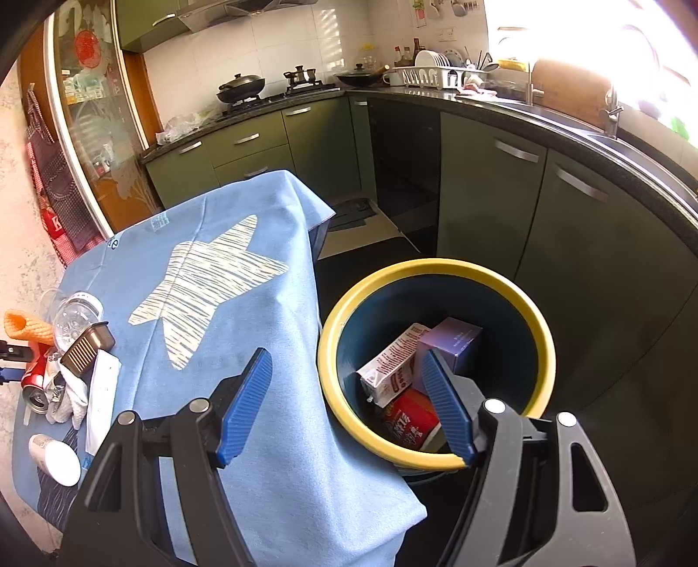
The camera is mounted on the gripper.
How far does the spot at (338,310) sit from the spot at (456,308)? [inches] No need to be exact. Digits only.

6

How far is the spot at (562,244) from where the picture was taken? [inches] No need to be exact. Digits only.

17

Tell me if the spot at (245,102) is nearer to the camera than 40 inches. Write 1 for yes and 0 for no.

0

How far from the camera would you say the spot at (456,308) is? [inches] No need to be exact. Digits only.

13

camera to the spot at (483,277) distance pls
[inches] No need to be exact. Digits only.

11

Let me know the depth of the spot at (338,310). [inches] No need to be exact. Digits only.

11

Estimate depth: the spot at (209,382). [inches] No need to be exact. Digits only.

7

